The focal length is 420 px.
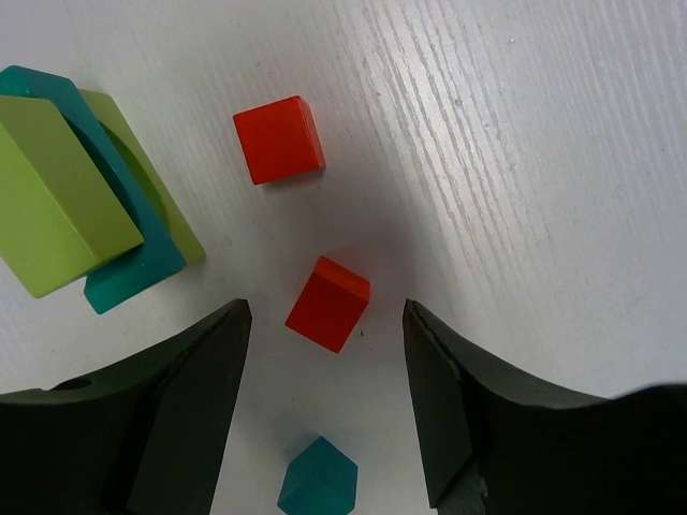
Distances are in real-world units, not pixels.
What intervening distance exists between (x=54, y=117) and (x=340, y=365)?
141 millimetres

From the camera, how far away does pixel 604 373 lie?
183 millimetres

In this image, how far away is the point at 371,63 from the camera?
0.521 feet

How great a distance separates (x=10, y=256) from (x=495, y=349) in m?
0.177

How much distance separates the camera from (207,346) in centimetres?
10.6

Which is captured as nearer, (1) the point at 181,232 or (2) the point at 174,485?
(2) the point at 174,485

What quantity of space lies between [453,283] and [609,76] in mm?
96

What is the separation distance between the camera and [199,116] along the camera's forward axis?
0.553ft

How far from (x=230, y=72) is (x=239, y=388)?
139mm

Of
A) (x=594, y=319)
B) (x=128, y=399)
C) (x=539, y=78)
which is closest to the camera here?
(x=128, y=399)

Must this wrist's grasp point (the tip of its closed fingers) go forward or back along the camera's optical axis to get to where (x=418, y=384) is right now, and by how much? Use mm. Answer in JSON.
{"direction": "back", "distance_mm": 25}

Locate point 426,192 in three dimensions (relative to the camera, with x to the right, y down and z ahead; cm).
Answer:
(3.3, -2.9, 16.9)

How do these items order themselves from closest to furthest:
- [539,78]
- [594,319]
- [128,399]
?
1. [128,399]
2. [539,78]
3. [594,319]

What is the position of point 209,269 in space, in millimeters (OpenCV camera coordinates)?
(-59, 3, 185)

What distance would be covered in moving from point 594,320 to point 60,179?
0.200 meters

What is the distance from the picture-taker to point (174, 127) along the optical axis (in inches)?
6.70

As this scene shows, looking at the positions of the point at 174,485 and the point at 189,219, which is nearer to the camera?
the point at 174,485

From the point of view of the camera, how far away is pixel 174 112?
16.9cm

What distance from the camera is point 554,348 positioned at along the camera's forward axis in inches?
7.14

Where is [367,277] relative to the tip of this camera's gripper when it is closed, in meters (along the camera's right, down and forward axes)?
(0.017, -0.011, 0.031)

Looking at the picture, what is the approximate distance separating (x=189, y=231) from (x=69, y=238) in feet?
0.220

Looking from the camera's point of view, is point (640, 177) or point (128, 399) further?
point (640, 177)

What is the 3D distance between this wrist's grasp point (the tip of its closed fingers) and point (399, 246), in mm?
46

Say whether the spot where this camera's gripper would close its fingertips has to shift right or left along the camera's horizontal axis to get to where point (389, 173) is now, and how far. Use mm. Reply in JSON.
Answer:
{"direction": "right", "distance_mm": 24}

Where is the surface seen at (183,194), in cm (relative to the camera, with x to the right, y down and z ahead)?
(-6.8, -2.9, 17.7)

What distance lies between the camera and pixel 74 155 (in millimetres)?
123

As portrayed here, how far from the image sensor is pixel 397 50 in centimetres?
15.7
